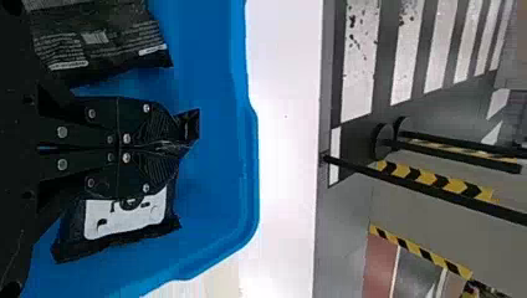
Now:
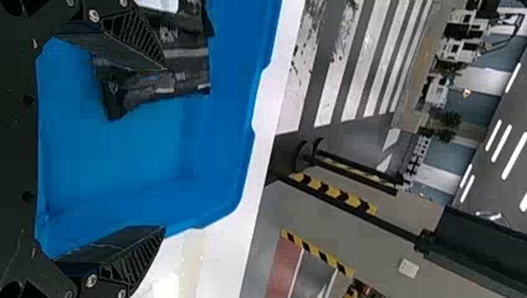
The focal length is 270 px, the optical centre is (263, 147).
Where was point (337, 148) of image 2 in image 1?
[425, 125]
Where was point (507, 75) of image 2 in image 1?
out of view
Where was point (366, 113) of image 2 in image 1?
[456, 78]
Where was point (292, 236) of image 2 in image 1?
[384, 232]
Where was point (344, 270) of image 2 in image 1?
[458, 270]
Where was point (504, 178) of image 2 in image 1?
out of view
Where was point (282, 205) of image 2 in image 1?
[366, 198]
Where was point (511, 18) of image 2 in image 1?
out of view
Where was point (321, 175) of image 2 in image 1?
[409, 160]
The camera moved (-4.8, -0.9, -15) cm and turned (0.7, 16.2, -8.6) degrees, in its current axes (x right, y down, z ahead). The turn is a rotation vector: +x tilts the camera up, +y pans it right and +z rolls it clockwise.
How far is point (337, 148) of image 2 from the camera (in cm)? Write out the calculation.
Same point in image 1: (425, 125)
Lens distortion: small
Without the rotation = (425, 125) rotated by (-0.7, -16.2, 8.6) degrees = (335, 147)
Disparity in x = 335 - 337 = -2 px, too small to triangulate
Depth by eye ~ 346.1 cm
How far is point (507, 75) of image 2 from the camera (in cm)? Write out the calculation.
Same point in image 1: out of view, so can't triangulate
Depth by eye ~ 766.1 cm
